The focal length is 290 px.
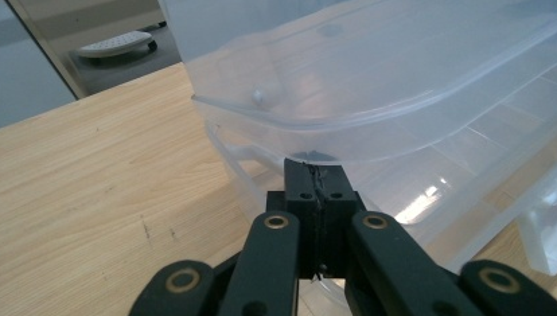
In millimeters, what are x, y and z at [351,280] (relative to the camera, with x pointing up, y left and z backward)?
(-32, -19, -77)

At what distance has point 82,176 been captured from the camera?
1.075ft

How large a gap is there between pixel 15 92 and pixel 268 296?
4.911ft

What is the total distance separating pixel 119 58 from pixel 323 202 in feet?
6.66

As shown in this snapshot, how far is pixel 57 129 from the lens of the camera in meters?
0.39

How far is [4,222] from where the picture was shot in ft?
0.96

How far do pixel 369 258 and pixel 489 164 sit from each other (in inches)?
12.12

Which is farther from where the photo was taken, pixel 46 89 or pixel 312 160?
pixel 46 89

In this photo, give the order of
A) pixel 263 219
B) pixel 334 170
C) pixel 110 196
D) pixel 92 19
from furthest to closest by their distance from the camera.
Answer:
pixel 92 19
pixel 110 196
pixel 334 170
pixel 263 219

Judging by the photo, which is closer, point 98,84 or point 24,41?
point 24,41

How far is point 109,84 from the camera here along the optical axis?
156.9 centimetres

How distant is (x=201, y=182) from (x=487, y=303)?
0.29 m

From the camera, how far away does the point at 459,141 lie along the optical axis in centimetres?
32.3

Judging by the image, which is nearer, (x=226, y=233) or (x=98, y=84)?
(x=226, y=233)

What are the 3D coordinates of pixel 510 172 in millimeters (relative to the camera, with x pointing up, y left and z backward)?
(-15, -233, -290)

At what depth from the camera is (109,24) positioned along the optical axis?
120.8 cm

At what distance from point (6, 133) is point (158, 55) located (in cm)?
151.4

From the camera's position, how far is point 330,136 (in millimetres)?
103

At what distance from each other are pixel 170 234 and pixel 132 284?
5.0 centimetres

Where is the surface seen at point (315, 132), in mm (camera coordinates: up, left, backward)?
(9, -13, -104)

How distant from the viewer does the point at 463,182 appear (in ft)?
0.94

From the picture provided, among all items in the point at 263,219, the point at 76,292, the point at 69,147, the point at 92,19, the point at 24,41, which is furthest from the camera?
the point at 92,19

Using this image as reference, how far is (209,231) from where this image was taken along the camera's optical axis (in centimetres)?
27.1
